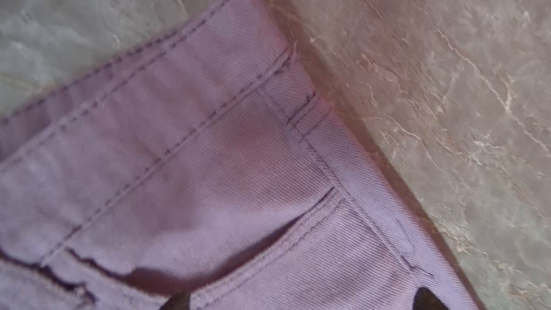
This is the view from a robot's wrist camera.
Operator: In the left-right direction, how far is the stitched cloth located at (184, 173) from the fingers, in inches?
Robot: Should be 2.2 inches to the left.
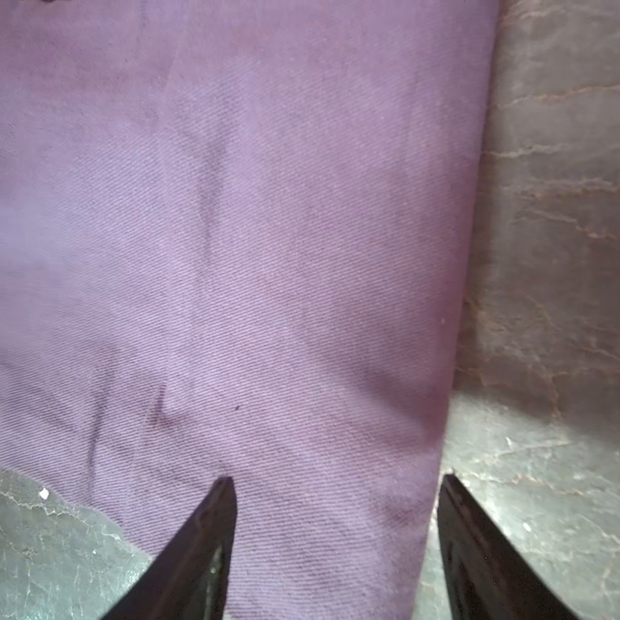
Operator: In the left-right direction, how far is the cloth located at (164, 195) from the fingers, in inches?
Robot: Should be 3.0 inches to the left.
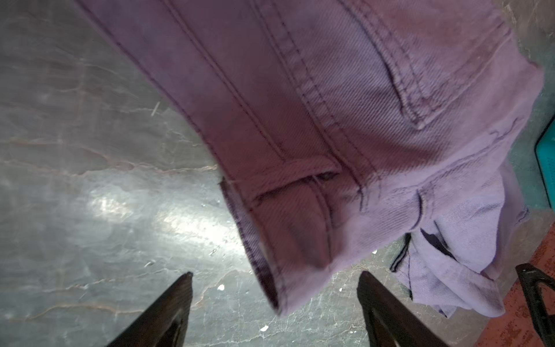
Operator: In the left-right direction, how far is the cloth located at (357, 109) from the fingers, in inches?
Robot: Should be 1.7 inches to the right.
